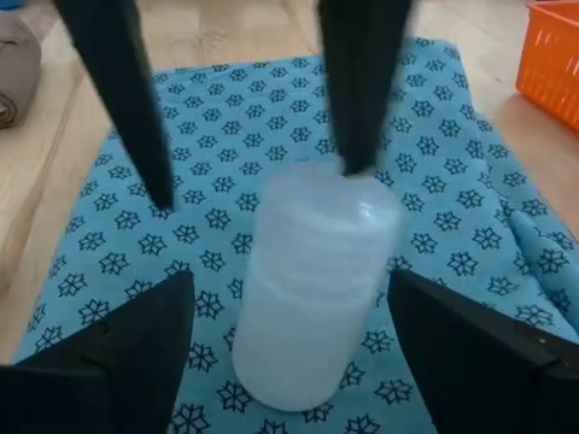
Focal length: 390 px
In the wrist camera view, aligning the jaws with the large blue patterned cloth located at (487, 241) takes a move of 2.5 inches to the right and 0.3 inches up.
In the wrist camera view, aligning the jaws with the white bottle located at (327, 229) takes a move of 0.2 inches to the right and 1.1 inches up.
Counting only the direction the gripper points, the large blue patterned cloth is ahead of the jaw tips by 0.7 inches.
